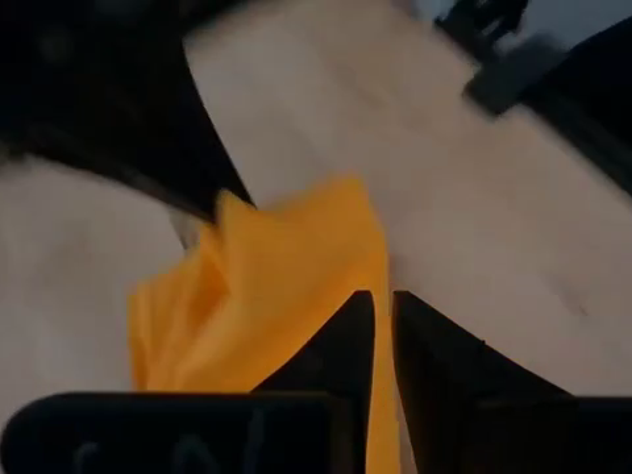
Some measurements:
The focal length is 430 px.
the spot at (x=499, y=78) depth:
23 cm.
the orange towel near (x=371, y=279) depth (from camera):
20 cm.
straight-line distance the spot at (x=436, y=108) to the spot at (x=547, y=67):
6 cm.
